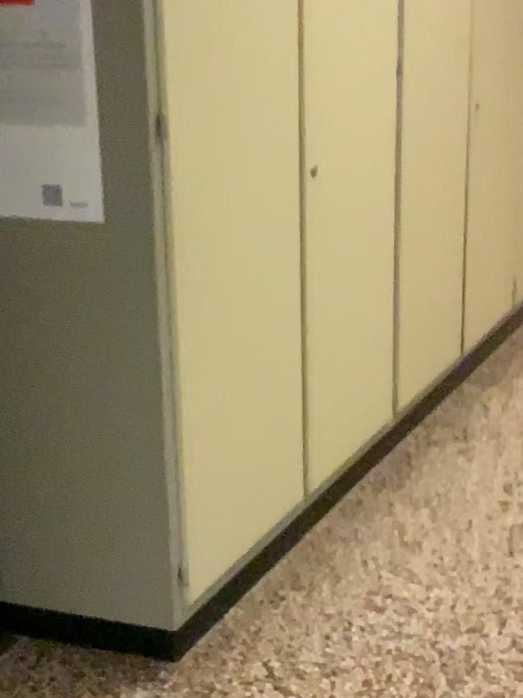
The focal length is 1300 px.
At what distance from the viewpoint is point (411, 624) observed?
9.35 ft

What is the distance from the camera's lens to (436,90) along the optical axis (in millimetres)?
3811

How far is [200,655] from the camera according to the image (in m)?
2.74

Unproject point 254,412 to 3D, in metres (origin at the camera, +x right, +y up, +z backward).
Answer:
(-0.02, -0.14, -2.92)

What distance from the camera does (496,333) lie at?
480 centimetres

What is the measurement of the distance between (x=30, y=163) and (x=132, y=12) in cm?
35

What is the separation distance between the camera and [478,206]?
170 inches

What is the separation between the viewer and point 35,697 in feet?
8.56

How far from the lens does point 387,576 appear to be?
3057 mm

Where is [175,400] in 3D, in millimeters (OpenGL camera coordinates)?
(-171, -103, -2569)

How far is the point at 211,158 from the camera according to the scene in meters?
2.59

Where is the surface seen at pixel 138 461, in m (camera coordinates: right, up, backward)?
(-0.24, -0.22, -2.56)

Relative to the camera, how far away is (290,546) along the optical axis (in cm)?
318
